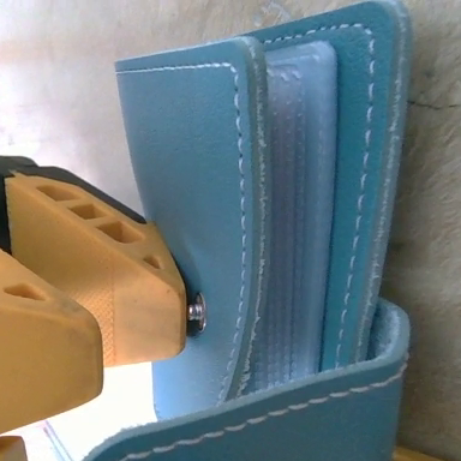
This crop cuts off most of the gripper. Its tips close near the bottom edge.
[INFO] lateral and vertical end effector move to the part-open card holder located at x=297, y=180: Right 1.8 cm and up 5.4 cm.
